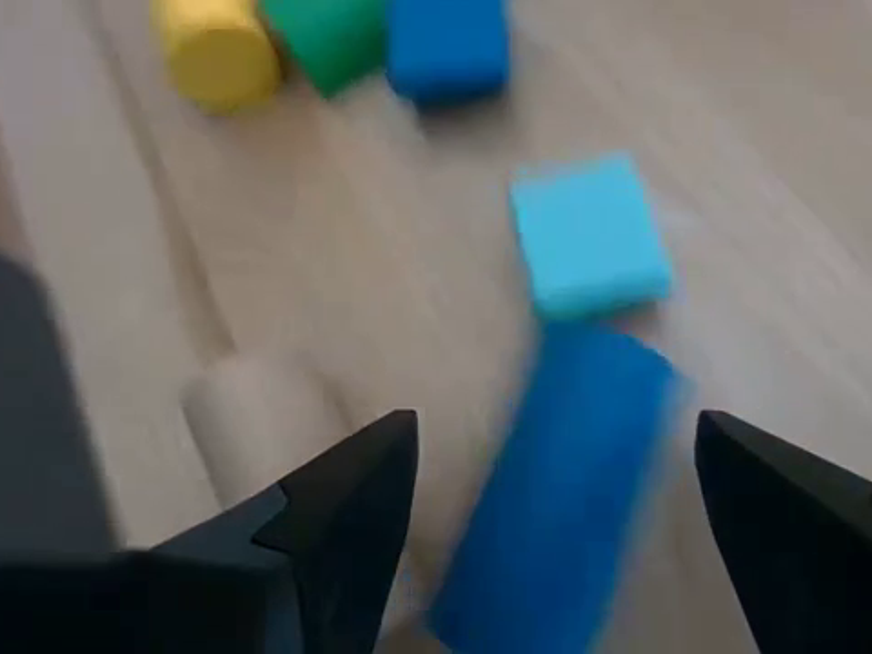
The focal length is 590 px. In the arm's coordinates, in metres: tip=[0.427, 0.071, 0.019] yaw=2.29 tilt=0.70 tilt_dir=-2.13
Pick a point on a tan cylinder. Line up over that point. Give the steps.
Tan cylinder: at (253, 416)
Where the gripper would land: (563, 433)
Error right in the picture ≈ -0.061 m
Error up in the picture ≈ 0.003 m
Picture right, in the arm's axes = (cos(yaw), sin(yaw)) = (cos(2.29), sin(2.29)) = (-0.659, 0.752)
Picture up, in the arm's axes = (-sin(yaw), cos(yaw)) = (-0.752, -0.659)
Move = error right × picture right + error up × picture up = -0.061 × (-0.659, 0.752) + 0.003 × (-0.752, -0.659) = (0.038, -0.048) m
New position = tip + move = (0.427, 0.071) + (0.038, -0.048) = (0.465, 0.023) m
Distance to move = √(0.038² + (-0.048)²) = 0.061 m
Lined up already (within 0.02 m)? 0.061 ≥ 0.02, so no
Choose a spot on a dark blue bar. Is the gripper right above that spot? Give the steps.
Dark blue bar: at (551, 482)
Where the gripper would land: (563, 433)
Error right in the picture ≈ -0.002 m
Error up in the picture ≈ -0.010 m
Picture right, in the arm's axes = (cos(yaw), sin(yaw)) = (cos(2.29), sin(2.29)) = (-0.659, 0.752)
Picture up, in the arm's axes = (-sin(yaw), cos(yaw)) = (-0.752, -0.659)
Move = error right × picture right + error up × picture up = -0.002 × (-0.659, 0.752) + (-0.010) × (-0.752, -0.659) = (0.009, 0.005) m
New position = tip + move = (0.427, 0.071) + (0.009, 0.005) = (0.436, 0.076) m
Distance to move = √(0.009² + 0.005²) = 0.010 m
Lined up (within 0.02 m)? 0.010 < 0.02, so yes
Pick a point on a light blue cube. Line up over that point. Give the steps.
Light blue cube: at (593, 231)
Where the gripper would land: (563, 433)
Error right in the picture ≈ 0.007 m
Error up in the picture ≈ 0.043 m
Picture right, in the arm's axes = (cos(yaw), sin(yaw)) = (cos(2.29), sin(2.29)) = (-0.659, 0.752)
Picture up, in the arm's axes = (-sin(yaw), cos(yaw)) = (-0.752, -0.659)
Move = error right × picture right + error up × picture up = 0.007 × (-0.659, 0.752) + 0.043 × (-0.752, -0.659) = (-0.037, -0.023) m
New position = tip + move = (0.427, 0.071) + (-0.037, -0.023) = (0.390, 0.048) m
Distance to move = √((-0.037)² + (-0.023)²) = 0.044 m
Lined up already (within 0.02 m)? 0.044 ≥ 0.02, so no
